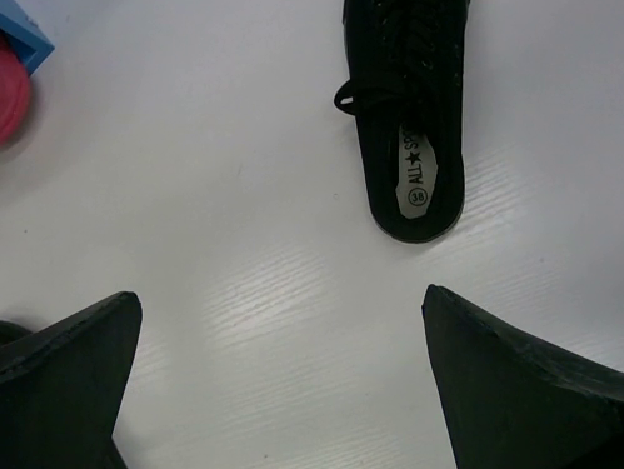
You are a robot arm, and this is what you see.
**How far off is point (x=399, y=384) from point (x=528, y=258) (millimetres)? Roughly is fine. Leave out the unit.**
124

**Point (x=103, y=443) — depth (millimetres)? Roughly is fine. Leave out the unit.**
119

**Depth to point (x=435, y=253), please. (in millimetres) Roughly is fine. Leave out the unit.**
354

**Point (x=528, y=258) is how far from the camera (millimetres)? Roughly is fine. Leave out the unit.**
340

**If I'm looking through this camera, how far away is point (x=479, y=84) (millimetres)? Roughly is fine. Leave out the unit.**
360

